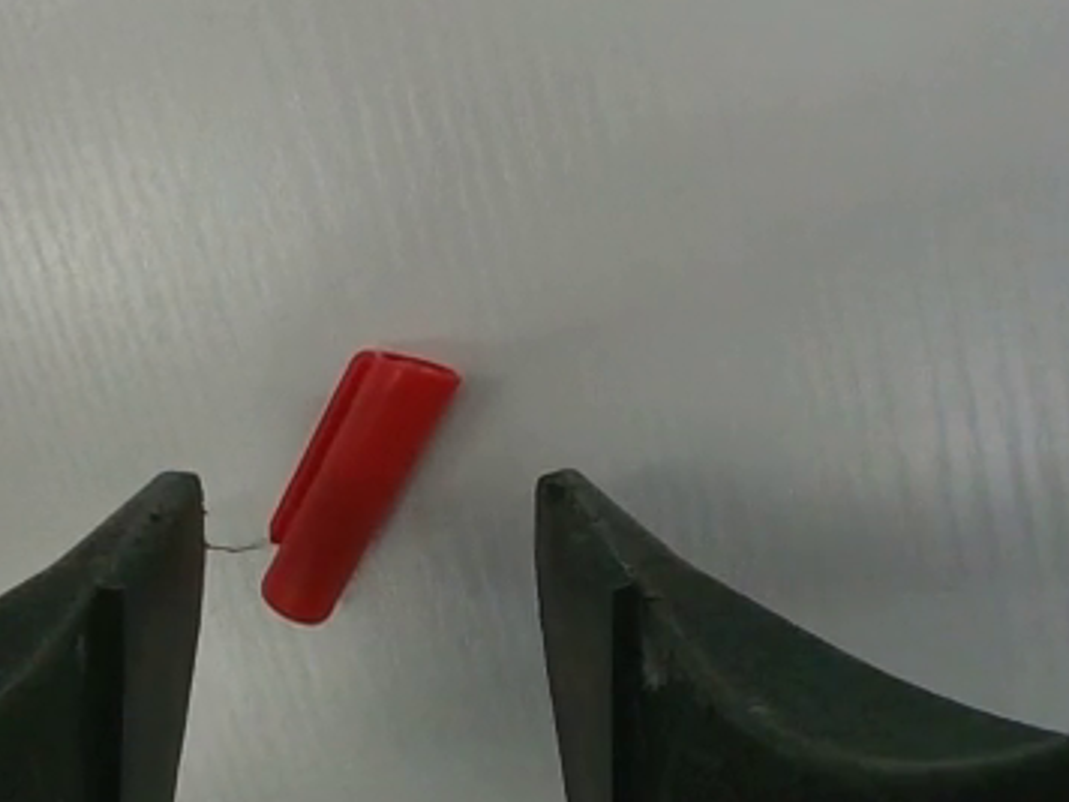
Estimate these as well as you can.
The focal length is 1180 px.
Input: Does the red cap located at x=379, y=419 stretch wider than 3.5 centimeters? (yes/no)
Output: No.
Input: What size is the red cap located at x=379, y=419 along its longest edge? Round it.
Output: 4 centimeters.
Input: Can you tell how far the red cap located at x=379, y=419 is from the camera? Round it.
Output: 16 centimeters.
